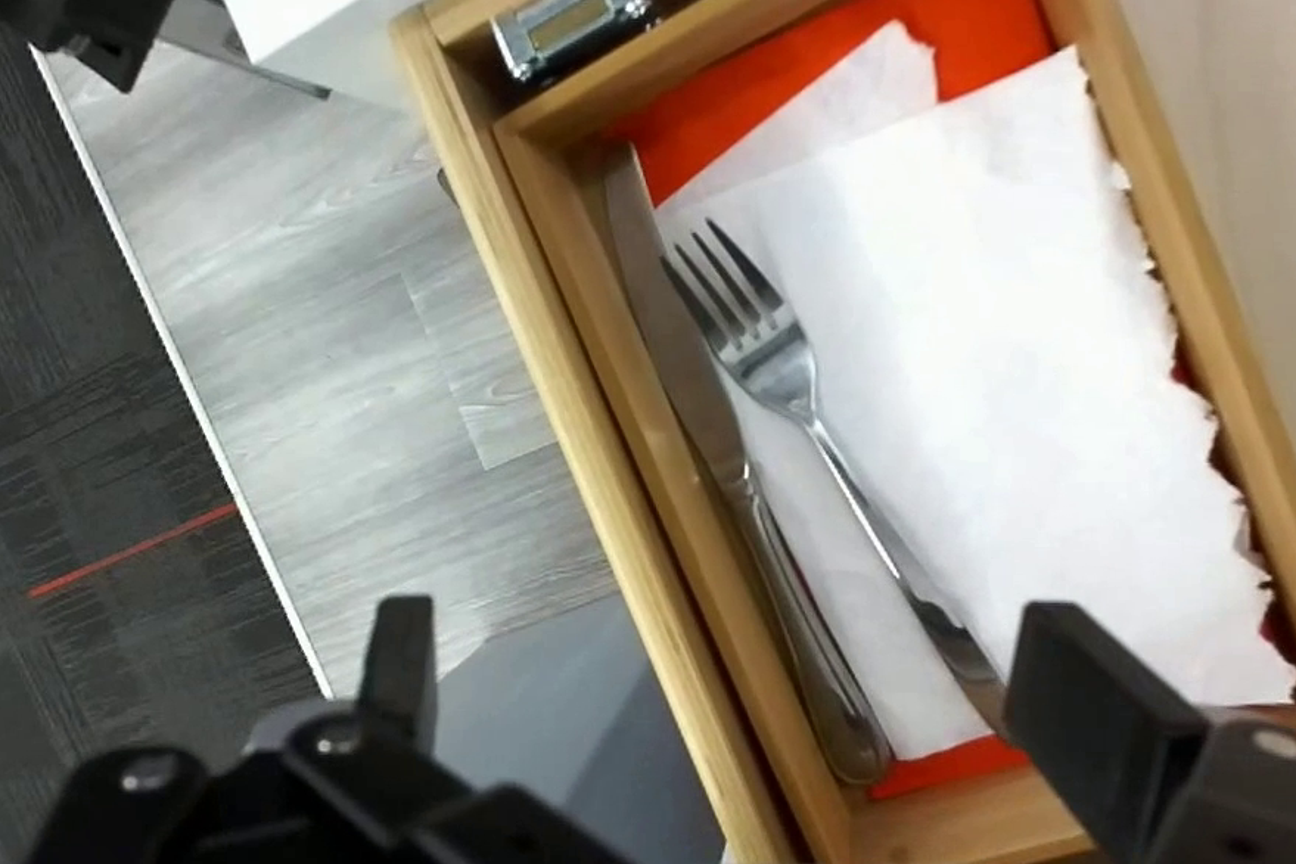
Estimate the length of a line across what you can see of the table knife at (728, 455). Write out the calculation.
Actual size ≈ 22.3 cm
Endpoints: (606, 169), (868, 783)
Size in the image = √((868 − 606)² + (783 − 169)²) = 668 px
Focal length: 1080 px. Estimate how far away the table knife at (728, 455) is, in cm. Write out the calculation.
Depth = focal length × actual size / size in the image = 1080 × 22.3 / 668 = 36.1 cm
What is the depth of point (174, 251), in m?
1.22
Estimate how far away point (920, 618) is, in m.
0.35
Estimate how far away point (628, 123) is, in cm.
34.8
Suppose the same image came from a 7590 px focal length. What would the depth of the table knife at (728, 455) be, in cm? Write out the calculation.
Depth = focal length × actual size / size in the image = 7590 × 22.3 / 668 = 253.4 cm
